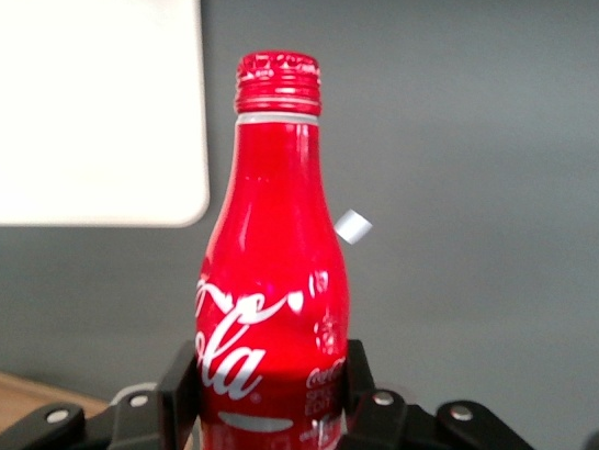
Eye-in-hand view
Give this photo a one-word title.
Cola

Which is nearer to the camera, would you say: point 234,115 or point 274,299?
Point 274,299, I think.

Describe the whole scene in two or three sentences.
A shiny red Coca-Cola bottle with white lettering and a red cap stands between the black jaws of a gripper. Behind it is a plain grey surface with a small pale piece of something beside the bottle. A bright white shape with a rounded corner fills the upper left, and a bit of brown, wood-like surface shows at the lower left.

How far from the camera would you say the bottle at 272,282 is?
122mm or so.

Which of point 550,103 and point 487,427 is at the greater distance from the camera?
Point 550,103, I'd say.

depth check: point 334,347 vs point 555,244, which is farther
It would be point 555,244.

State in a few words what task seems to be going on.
Gripping a bottle

